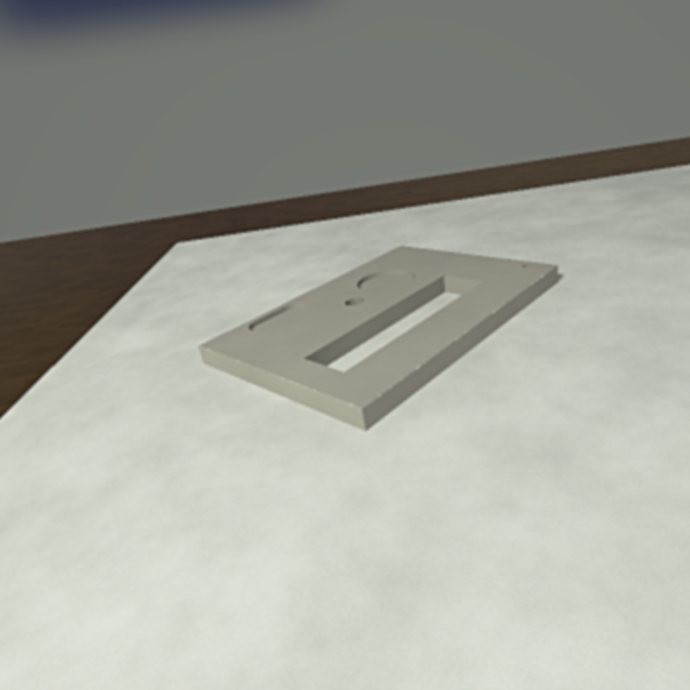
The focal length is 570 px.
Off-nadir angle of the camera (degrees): 64
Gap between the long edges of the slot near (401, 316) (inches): 1.4
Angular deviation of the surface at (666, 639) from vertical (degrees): 90
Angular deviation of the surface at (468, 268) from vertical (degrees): 90
